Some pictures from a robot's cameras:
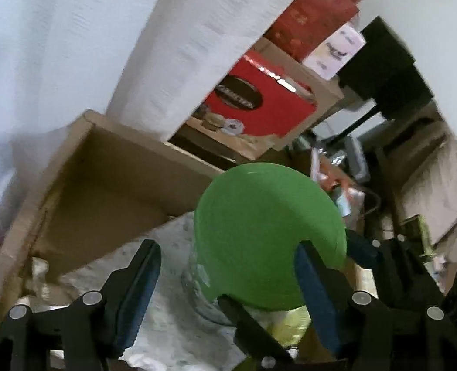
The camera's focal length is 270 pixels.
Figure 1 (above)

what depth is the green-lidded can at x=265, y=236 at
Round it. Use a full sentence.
Seen from the camera, the green-lidded can at x=265, y=236 lies at a depth of 14 centimetres.
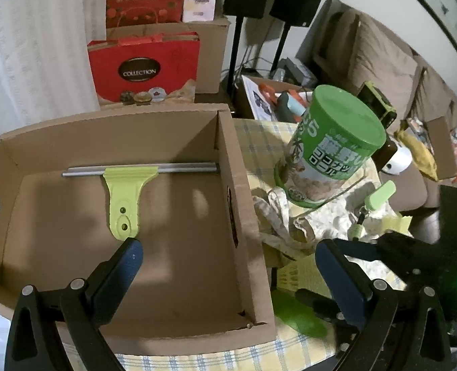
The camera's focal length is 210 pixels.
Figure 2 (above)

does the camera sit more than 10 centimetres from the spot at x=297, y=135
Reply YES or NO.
YES.
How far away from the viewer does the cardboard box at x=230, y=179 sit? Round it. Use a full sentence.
In this image, the depth of the cardboard box at x=230, y=179 is roughly 19 centimetres.
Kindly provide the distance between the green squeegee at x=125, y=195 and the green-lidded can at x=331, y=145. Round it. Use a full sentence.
distance from the green squeegee at x=125, y=195 to the green-lidded can at x=331, y=145 is roughly 23 centimetres
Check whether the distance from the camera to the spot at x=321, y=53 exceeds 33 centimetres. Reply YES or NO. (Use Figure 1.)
YES.
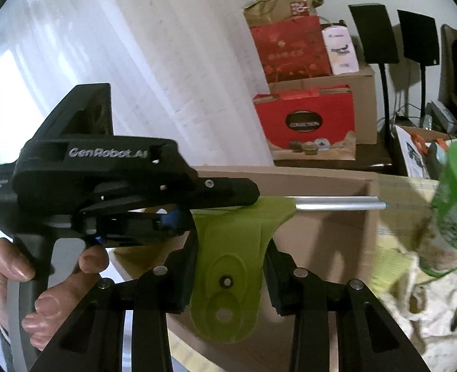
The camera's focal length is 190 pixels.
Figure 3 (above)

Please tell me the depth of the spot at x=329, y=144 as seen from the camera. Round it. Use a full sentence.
The spot at x=329, y=144 lies at roughly 55 centimetres from the camera.
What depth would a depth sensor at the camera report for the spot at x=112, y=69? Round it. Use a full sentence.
The spot at x=112, y=69 has a depth from the camera of 26 centimetres.
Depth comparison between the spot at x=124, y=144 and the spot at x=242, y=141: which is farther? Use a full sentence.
Out of the spot at x=124, y=144 and the spot at x=242, y=141, the one further from the camera is the spot at x=242, y=141.
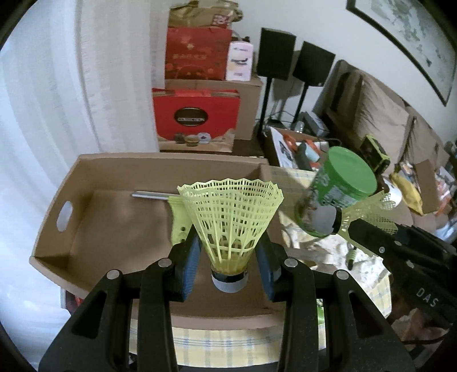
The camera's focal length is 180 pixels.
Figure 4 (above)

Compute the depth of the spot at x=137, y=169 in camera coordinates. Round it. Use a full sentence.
The z-distance from the camera to the spot at x=137, y=169 is 28 centimetres.
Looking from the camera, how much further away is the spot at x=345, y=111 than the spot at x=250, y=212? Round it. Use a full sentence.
The additional distance from the camera to the spot at x=345, y=111, beyond the spot at x=250, y=212, is 70 centimetres.
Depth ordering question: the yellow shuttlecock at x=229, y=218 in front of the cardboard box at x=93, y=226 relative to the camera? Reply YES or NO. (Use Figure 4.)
YES.
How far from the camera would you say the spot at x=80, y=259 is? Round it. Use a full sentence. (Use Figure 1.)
Measured from the camera, the spot at x=80, y=259 is 22 centimetres away.
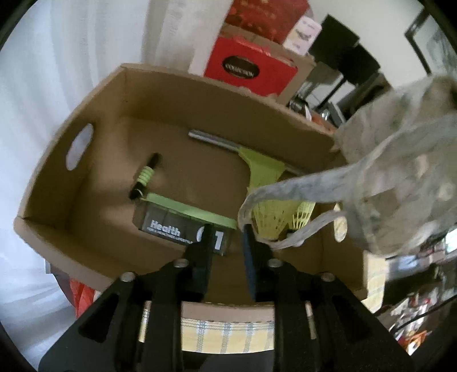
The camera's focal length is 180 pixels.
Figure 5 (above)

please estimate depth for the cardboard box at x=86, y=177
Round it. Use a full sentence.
Relative to the camera, the cardboard box at x=86, y=177 sits at a depth of 17 centimetres.
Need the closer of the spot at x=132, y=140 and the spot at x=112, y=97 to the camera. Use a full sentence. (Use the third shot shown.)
Comparing how far the spot at x=132, y=140 and the spot at x=112, y=97 are from the camera, the nearer is the spot at x=132, y=140.
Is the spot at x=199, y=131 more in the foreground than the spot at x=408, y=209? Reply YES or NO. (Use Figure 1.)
YES.
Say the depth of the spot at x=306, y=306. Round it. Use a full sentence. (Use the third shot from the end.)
The estimated depth of the spot at x=306, y=306 from the camera is 5 centimetres.
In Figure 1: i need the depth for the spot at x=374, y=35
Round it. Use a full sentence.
The depth at the spot at x=374, y=35 is 58 centimetres.
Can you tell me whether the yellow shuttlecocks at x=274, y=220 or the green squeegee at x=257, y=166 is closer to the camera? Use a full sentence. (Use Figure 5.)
Of the yellow shuttlecocks at x=274, y=220 and the green squeegee at x=257, y=166, the lower depth value goes to the yellow shuttlecocks.
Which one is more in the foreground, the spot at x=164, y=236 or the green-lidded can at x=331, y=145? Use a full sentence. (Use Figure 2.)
Comparing the spot at x=164, y=236 with the green-lidded can at x=331, y=145, the nearer to the camera is the green-lidded can at x=331, y=145.
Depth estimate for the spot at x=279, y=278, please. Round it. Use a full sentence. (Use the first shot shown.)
The distance from the camera to the spot at x=279, y=278 is 13 centimetres.
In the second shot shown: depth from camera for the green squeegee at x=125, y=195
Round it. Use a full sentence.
Judging by eye, the green squeegee at x=125, y=195 is 22 centimetres from the camera.
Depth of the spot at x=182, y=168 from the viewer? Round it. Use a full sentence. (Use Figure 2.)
Along the camera's viewing axis, the spot at x=182, y=168 is 27 centimetres out.
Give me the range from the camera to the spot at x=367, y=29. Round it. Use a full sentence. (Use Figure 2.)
The picture puts the spot at x=367, y=29 at a depth of 56 centimetres.
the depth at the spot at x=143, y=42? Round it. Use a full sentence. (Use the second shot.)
Measured from the camera, the spot at x=143, y=42 is 40 centimetres away.
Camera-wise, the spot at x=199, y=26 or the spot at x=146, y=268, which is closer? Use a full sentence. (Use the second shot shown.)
When the spot at x=199, y=26 and the spot at x=146, y=268 are compared by distance to the camera, the closer is the spot at x=146, y=268.
